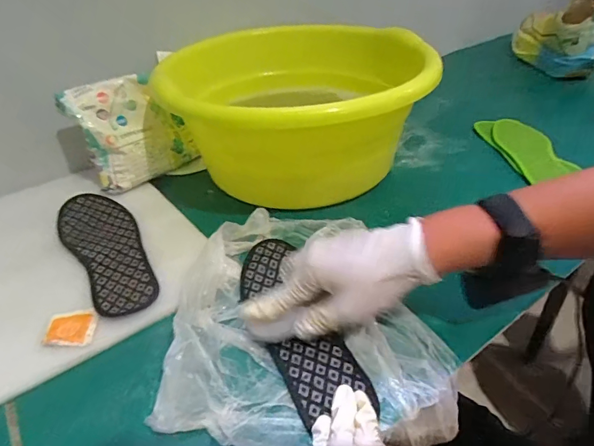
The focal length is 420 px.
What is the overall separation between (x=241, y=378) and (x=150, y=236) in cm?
23.7

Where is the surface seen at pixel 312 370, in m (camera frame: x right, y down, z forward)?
(0.014, 0.132, 0.379)

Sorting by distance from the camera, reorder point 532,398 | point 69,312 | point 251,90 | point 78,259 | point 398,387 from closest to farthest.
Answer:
point 398,387 → point 69,312 → point 78,259 → point 251,90 → point 532,398

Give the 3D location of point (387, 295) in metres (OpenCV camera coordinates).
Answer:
(0.076, 0.061, 0.353)

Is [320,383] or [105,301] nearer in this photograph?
[320,383]

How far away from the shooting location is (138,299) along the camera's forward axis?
0.450 meters

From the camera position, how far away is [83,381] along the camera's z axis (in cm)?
38.9

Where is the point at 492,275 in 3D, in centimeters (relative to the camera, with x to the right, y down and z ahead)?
(17.7, 4.7, 38.1)

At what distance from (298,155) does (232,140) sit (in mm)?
78

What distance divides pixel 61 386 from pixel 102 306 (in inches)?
3.36

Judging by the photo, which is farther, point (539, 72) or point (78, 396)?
point (539, 72)

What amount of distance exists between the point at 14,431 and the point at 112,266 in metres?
0.188

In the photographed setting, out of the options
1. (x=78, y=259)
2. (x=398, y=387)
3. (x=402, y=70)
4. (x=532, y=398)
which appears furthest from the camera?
(x=532, y=398)

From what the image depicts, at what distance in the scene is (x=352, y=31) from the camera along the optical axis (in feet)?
2.241

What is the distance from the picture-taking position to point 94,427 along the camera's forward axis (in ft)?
1.162

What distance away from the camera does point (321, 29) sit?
0.700 m

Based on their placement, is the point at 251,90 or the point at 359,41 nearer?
the point at 359,41

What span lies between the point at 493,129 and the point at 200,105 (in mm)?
516

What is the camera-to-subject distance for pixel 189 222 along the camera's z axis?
1.834 ft

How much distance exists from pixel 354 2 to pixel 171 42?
0.396m

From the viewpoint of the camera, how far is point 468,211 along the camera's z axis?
363mm

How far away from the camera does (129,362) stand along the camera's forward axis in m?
0.401

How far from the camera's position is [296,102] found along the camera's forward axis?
2.566 ft
